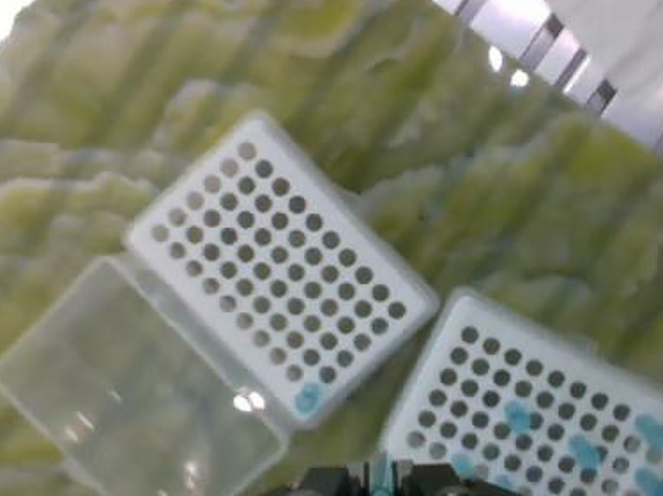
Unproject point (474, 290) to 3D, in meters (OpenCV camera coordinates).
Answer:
(0.072, 0.021, 0.397)

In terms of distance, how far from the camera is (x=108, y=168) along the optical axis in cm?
41.3

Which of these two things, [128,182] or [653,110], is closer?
[653,110]

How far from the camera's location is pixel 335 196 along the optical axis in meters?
0.38

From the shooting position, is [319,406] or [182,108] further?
[182,108]

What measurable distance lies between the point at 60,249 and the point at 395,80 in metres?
0.19

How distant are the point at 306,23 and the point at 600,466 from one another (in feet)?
0.82

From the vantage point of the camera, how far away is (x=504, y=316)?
13.76 inches

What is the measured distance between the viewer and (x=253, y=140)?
0.38 metres

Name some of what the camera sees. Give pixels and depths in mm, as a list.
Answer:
- mostly empty holder (280, 281): 357 mm

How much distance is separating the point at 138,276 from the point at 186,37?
0.12m

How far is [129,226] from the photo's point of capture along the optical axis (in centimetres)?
41.3

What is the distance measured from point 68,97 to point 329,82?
132 mm

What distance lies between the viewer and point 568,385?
0.34m

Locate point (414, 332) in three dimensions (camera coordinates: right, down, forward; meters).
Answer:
(0.039, 0.040, 0.371)

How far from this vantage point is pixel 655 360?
390 mm

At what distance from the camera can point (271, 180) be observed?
0.37 meters

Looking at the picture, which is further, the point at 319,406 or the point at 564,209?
the point at 564,209
